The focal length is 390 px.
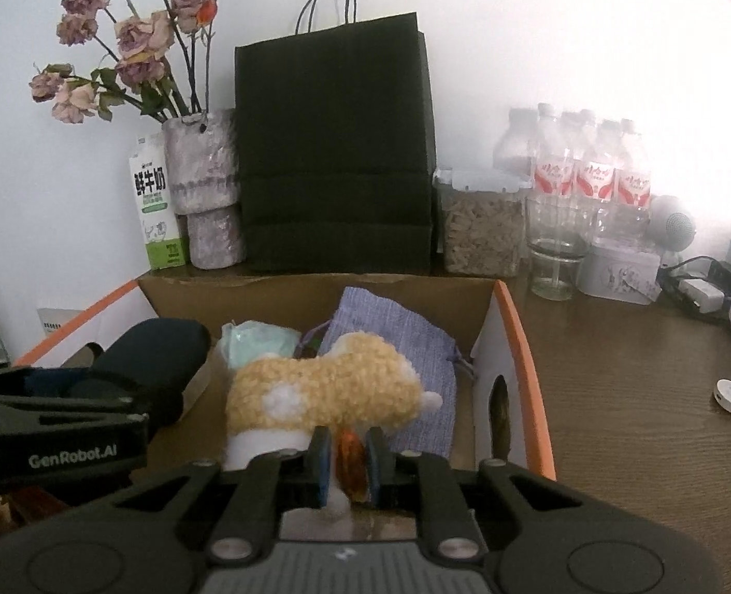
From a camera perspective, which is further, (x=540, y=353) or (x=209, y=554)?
(x=540, y=353)

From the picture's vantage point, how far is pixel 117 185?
675 mm

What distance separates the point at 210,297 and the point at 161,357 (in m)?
0.136

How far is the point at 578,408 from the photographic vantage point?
9.47 inches

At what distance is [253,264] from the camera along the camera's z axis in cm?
53.2

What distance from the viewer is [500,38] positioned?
0.425m

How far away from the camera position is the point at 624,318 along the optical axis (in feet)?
1.178

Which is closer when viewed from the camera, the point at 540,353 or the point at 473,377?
the point at 473,377

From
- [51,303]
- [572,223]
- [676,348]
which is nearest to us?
[676,348]

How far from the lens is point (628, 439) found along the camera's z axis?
205 mm

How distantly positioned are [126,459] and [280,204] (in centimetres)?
42.1

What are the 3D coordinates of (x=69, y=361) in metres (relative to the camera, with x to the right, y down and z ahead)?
(-0.235, 0.044, 0.238)

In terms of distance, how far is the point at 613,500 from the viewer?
16.4 centimetres

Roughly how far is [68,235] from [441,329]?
97.7 cm

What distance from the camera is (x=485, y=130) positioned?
494 mm

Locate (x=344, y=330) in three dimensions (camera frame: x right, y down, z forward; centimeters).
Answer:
(-1.4, 2.2, 24.6)

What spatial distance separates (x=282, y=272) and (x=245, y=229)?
0.081 meters

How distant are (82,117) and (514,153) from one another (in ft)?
2.026

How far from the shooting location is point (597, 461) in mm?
194

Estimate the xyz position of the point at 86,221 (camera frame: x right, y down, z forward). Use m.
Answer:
(-0.663, -0.205, 0.738)

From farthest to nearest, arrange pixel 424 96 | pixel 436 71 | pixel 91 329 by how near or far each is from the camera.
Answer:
1. pixel 436 71
2. pixel 424 96
3. pixel 91 329

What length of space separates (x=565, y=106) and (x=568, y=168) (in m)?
0.103

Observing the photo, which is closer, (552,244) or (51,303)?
(552,244)
